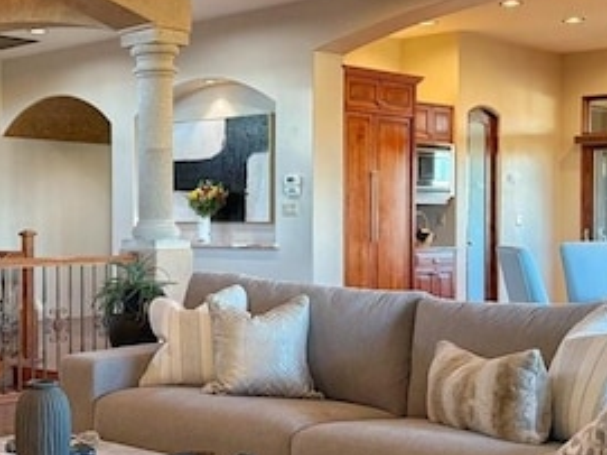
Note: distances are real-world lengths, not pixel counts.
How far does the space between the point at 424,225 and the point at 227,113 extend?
235 centimetres

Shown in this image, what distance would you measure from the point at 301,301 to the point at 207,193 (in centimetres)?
477

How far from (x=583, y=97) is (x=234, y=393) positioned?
8155 mm

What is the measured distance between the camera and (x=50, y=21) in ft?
23.5

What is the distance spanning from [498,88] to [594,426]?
8902 millimetres

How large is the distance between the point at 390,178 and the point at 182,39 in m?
2.81

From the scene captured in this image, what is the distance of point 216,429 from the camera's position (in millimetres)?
3616

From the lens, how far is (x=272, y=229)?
8502mm

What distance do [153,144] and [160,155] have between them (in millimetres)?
97

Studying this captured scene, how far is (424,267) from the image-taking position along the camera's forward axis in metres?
9.50

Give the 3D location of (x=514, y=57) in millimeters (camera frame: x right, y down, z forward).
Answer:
(2094, -1731, 10492)

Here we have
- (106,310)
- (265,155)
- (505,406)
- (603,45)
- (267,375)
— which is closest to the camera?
(505,406)

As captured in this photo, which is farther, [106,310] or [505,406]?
[106,310]

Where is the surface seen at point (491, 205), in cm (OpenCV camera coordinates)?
(186, -23, 1039)

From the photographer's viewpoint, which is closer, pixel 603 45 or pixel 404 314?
pixel 404 314

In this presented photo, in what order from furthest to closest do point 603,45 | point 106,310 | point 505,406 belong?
point 603,45, point 106,310, point 505,406

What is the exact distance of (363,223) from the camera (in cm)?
859

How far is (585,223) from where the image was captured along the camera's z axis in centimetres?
1092

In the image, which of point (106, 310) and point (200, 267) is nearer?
point (106, 310)

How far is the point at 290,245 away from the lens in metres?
8.11

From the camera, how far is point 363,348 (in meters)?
3.97

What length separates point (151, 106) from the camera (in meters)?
6.76

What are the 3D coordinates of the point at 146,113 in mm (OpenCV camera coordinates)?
(-1092, -799, 6786)
